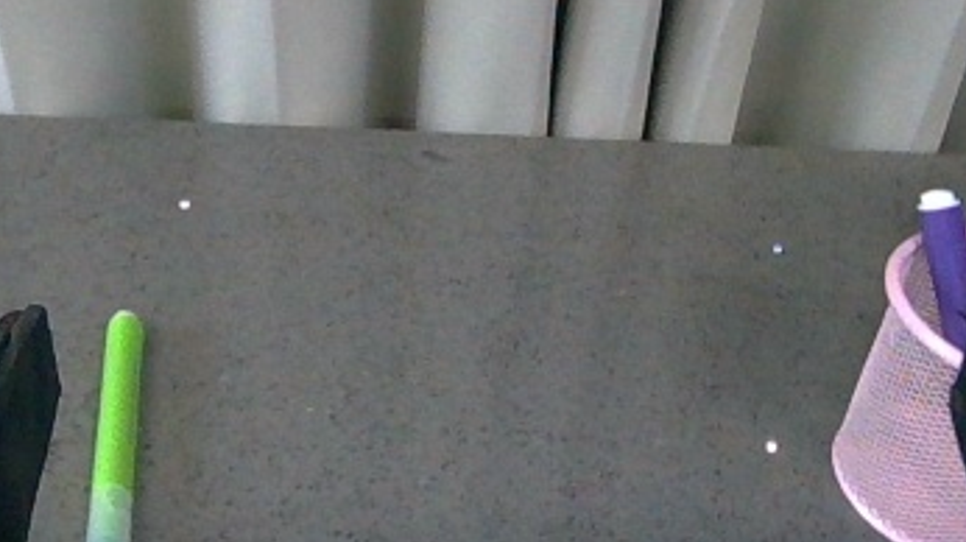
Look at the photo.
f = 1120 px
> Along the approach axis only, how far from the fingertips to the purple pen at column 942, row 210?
25.9 cm
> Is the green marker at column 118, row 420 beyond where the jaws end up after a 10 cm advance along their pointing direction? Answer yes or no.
Yes
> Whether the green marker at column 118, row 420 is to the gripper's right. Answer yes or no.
No
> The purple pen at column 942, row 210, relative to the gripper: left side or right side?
Right
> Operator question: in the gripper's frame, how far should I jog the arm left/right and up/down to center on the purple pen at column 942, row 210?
Right by 19.3 cm, then down by 16.3 cm
